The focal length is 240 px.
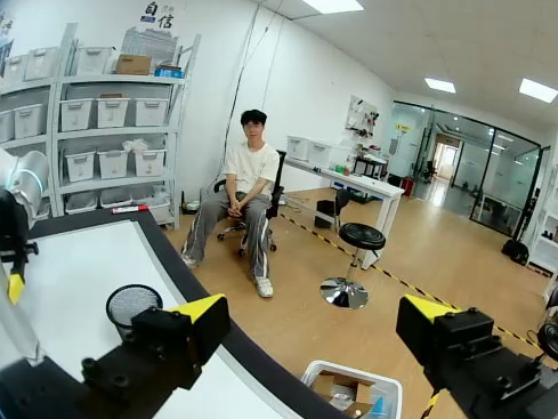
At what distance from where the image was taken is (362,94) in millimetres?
4391

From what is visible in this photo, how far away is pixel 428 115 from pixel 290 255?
5148mm

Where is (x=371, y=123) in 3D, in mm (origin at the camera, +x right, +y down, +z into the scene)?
(2072, -1981, 4970)

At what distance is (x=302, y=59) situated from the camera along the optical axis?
310.3cm

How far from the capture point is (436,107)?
15.748 feet

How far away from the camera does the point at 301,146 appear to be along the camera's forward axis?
237.4 cm

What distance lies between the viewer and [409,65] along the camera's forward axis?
3363 millimetres

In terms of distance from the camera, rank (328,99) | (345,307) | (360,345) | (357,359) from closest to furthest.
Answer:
(357,359) < (360,345) < (345,307) < (328,99)

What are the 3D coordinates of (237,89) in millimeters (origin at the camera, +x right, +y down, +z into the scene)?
(-531, -1442, 2636)

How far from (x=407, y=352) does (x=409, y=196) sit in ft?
15.714

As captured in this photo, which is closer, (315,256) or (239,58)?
(315,256)

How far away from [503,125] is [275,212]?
5.924 metres

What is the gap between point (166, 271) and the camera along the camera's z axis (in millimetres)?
494

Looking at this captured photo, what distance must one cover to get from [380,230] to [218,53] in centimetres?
255.2

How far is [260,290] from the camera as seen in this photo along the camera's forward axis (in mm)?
1560

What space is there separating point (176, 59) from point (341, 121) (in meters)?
3.241

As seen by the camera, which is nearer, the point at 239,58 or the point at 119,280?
the point at 119,280

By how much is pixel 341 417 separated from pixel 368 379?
2.200ft

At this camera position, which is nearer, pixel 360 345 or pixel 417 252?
pixel 360 345

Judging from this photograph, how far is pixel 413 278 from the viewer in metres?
1.984

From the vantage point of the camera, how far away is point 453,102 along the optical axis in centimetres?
438.3

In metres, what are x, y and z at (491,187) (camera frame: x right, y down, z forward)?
(5.037, -0.555, 4.078)

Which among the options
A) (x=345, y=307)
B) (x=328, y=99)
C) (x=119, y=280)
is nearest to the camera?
(x=119, y=280)
